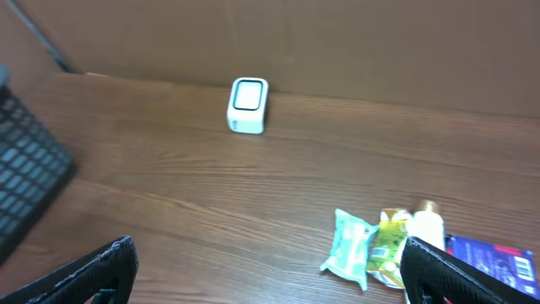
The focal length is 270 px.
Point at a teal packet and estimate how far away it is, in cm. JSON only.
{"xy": [346, 263], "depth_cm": 48.2}
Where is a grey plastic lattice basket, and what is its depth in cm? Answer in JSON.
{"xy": [36, 165], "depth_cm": 58.3}
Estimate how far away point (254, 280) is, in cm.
50.3
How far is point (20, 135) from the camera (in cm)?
53.6
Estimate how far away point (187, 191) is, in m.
0.630
